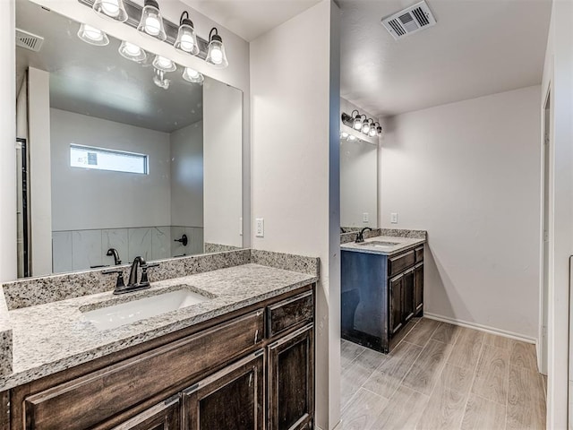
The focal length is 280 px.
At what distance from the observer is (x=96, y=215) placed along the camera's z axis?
4.77ft

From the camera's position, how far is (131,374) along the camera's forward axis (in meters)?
0.90

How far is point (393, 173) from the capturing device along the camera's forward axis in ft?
11.9

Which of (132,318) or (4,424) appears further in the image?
(132,318)

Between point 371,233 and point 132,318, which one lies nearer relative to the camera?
point 132,318

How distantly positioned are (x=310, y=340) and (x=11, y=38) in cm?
193

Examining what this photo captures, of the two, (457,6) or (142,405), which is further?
(457,6)

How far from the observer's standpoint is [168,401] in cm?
98

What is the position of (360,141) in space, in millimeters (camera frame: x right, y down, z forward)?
(877, -877, 3381)

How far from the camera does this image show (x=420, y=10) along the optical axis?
1.68 metres

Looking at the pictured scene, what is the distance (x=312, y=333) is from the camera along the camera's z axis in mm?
1622

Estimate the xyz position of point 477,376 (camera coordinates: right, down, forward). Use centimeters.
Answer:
(148, 125, 220)

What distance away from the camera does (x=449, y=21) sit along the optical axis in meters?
1.79

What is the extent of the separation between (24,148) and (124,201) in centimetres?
47

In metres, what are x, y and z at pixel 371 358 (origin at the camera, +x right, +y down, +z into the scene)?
(0.74, 1.26, 2.49)

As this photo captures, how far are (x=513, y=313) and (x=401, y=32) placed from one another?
9.41 ft

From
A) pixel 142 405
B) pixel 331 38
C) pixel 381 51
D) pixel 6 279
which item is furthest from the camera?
pixel 381 51

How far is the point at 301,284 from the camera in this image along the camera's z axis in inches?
60.6

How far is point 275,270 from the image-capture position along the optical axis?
5.83 ft

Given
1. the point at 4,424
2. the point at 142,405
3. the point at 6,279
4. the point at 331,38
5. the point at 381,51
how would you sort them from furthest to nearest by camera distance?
the point at 381,51, the point at 331,38, the point at 6,279, the point at 142,405, the point at 4,424

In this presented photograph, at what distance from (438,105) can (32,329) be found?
383cm

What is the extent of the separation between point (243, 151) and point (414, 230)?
2447mm

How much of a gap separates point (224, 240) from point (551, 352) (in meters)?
1.98
